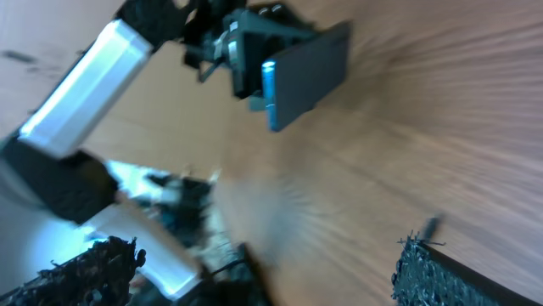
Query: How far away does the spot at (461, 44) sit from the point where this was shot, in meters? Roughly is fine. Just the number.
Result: 0.30
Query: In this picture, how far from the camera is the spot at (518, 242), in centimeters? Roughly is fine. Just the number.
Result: 22
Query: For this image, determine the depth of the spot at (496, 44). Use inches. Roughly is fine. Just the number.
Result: 10
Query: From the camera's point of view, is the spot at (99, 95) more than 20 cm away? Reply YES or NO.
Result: YES
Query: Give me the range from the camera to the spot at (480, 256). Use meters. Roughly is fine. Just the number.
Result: 0.24
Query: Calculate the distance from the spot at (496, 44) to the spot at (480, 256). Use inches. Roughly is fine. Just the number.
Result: 8
